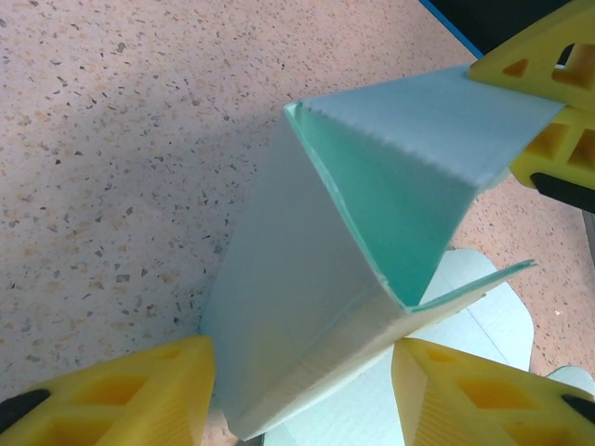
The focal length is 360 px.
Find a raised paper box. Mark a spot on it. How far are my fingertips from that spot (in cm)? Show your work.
Where the fingertips would meet: pixel (302, 355), depth ≈ 9.3 cm
Raised paper box: pixel (315, 279), depth ≈ 7.1 cm
Ahead = object depth - fingertip depth = 7.1 - 9.3 = -2.2 cm
Right of the fingertips ≈ 0.2 cm
Down from the fingertips ≈ -2.3 cm
Distance = √(ahead² + right² + down²) = √((-2.2)² + 0.2² + (-2.3)²) = 3.2 cm
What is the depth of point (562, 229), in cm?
36.4
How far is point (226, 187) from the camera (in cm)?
17.6
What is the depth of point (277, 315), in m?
0.086
